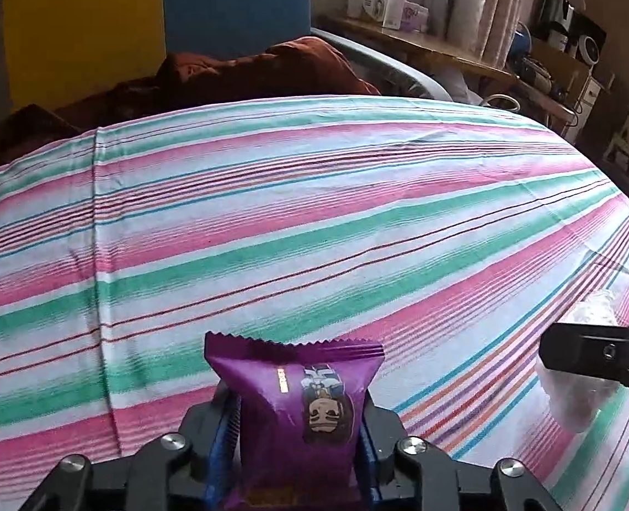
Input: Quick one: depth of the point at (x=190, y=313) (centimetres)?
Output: ~13.4 cm
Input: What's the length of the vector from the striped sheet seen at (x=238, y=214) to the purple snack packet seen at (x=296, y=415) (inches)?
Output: ~5.0 in
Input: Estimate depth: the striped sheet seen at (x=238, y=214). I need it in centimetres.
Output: ~18.3 cm
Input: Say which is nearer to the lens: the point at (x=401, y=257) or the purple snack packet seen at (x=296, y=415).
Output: The purple snack packet seen at (x=296, y=415)
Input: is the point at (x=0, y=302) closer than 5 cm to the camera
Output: No
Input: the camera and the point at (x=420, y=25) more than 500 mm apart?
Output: Yes
